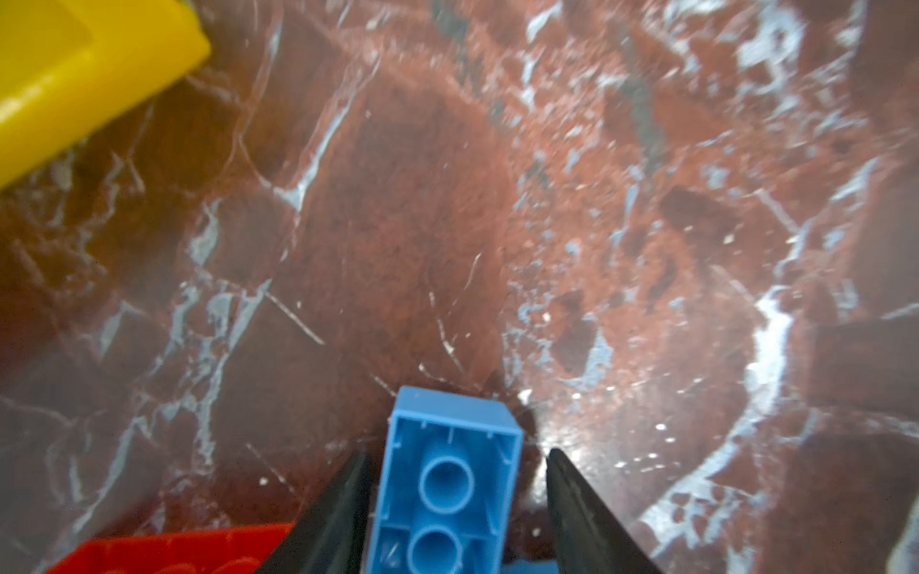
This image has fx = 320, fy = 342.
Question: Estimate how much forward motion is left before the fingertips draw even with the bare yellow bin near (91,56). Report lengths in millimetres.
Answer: 10 mm

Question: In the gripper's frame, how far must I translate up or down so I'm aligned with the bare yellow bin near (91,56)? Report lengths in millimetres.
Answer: 97 mm up

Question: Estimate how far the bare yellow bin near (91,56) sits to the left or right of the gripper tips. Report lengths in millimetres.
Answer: 69 mm to the left

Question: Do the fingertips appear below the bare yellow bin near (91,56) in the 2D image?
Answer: yes

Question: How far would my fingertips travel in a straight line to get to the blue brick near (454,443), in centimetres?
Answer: 2.0 cm

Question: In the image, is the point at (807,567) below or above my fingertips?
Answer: below

